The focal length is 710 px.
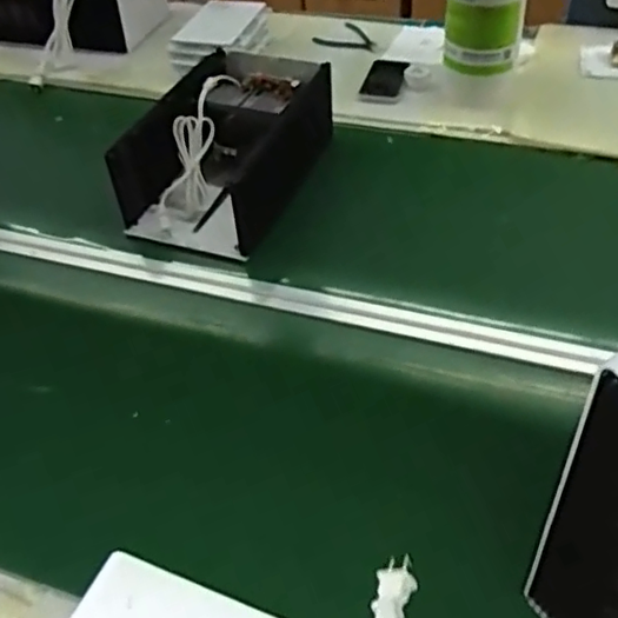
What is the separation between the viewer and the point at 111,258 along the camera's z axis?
3.362 feet

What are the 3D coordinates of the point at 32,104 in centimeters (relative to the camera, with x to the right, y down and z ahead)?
(-54.4, -40.6, 137.7)

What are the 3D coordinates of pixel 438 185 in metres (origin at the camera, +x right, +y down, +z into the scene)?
(0.203, -0.197, 1.106)

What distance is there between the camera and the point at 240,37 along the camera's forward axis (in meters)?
1.313

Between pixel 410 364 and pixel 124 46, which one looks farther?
pixel 124 46

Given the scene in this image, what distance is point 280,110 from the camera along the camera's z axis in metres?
1.078

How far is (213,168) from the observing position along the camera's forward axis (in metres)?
1.115

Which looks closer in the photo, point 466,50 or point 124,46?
point 466,50

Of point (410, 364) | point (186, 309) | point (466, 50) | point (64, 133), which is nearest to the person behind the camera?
point (410, 364)

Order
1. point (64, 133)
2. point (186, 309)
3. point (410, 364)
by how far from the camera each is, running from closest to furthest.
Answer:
1. point (410, 364)
2. point (186, 309)
3. point (64, 133)

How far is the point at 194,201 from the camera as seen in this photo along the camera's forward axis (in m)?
1.071

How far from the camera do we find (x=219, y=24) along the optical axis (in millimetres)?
1299

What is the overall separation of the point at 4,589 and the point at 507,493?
1.890 ft

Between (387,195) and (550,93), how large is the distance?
1.371ft

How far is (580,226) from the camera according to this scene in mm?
1015

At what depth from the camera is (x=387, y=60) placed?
4.288ft

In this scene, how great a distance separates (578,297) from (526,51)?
54.7 centimetres

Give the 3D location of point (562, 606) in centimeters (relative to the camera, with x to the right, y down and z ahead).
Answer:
(22.0, 25.8, 63.2)

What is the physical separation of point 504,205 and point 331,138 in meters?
0.303

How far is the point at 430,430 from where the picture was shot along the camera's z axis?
2.996ft

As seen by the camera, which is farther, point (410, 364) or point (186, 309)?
point (186, 309)

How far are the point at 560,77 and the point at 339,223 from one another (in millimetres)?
523

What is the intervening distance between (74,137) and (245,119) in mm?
482
